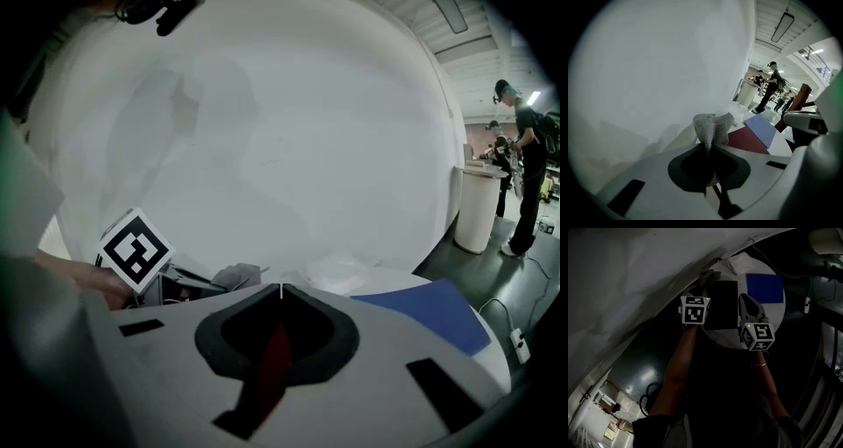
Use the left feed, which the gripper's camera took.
1. For the point at (305, 97) and the cloth located at (237, 277), which is farther from the camera? Answer in a sentence.
The point at (305, 97) is the farther one.
2. Could you figure out which of the point at (362, 112) and the point at (199, 111) is farther away? Answer in a sentence.
My answer is the point at (362, 112).
3. What's the straight distance from the cloth located at (237, 277) over to the point at (249, 153)? Answer in millimeters. Answer in a sentence.
I get 274 millimeters.
4. The point at (305, 97) to the point at (181, 214), how far? Answer in millimeters. Tell me briefly.
Just about 454 millimeters.
5. what is distance between the point at (252, 184) and the point at (189, 250)
Answer in millimeters. Tell me briefly.
Best guess: 247 millimeters.
6. Say whether the point at (189, 250) is located less than 200 millimeters from the camera that shot this.
No.
